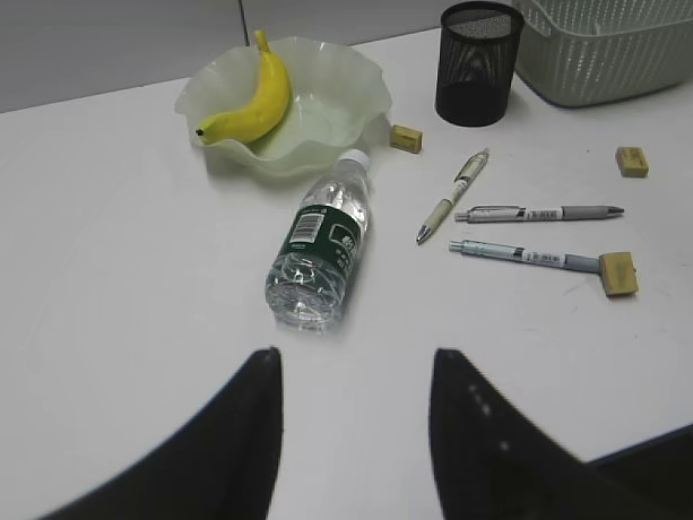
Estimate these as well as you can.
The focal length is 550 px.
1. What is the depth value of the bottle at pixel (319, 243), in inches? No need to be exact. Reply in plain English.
The estimated depth of the bottle at pixel (319, 243) from the camera is 16 in.
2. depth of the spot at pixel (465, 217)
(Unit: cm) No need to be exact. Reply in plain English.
The z-distance from the camera to the spot at pixel (465, 217) is 50 cm.
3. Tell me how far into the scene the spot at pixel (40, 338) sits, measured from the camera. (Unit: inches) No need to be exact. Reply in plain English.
The spot at pixel (40, 338) is at a depth of 17 in.
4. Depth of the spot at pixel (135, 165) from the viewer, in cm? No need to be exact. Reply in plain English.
The spot at pixel (135, 165) has a depth from the camera of 58 cm.
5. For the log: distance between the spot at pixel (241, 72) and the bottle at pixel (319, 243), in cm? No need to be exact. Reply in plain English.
The Euclidean distance from the spot at pixel (241, 72) to the bottle at pixel (319, 243) measures 30 cm.
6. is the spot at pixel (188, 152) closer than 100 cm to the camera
Yep.
